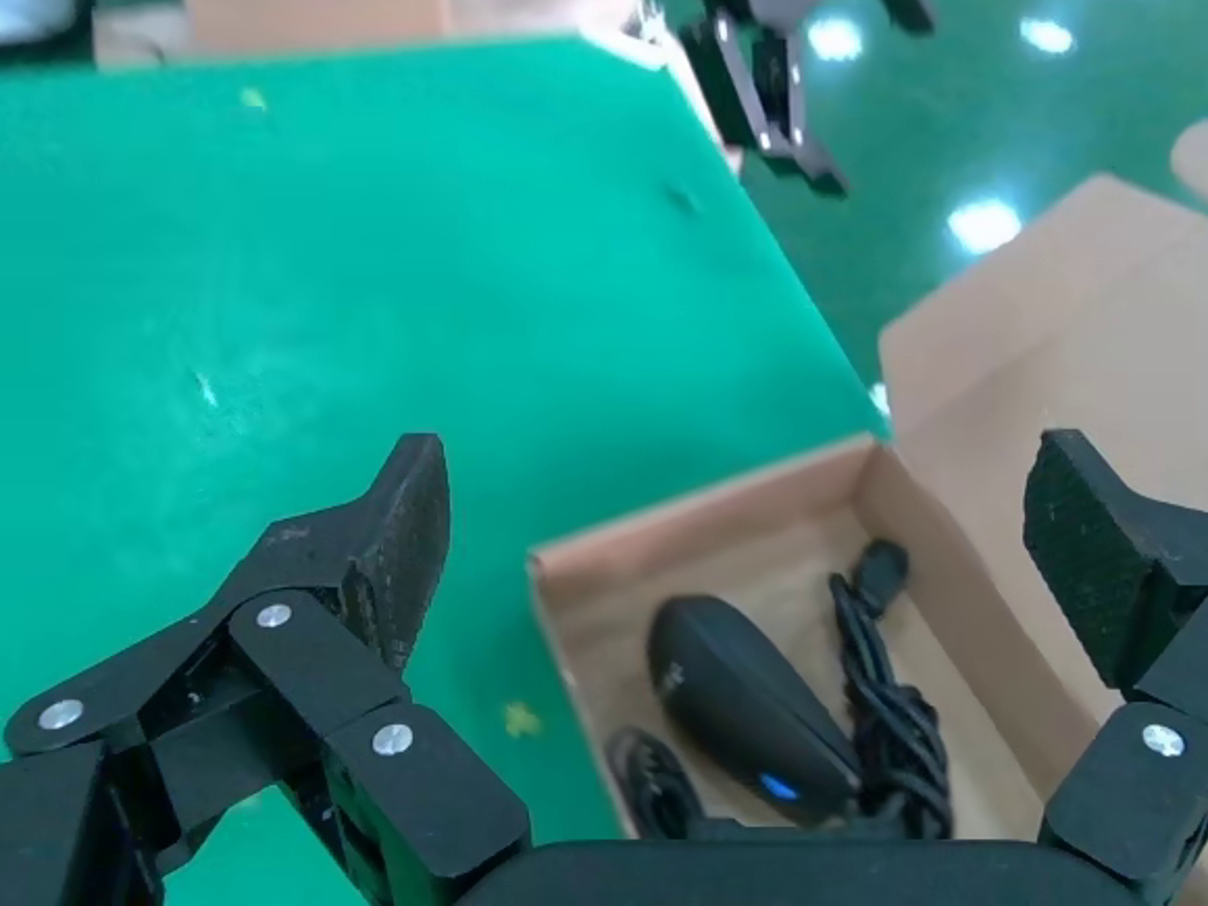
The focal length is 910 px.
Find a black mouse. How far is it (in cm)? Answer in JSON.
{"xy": [742, 707], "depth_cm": 35.6}
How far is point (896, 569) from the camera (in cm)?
44.6
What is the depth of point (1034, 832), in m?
0.395
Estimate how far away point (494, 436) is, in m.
0.488
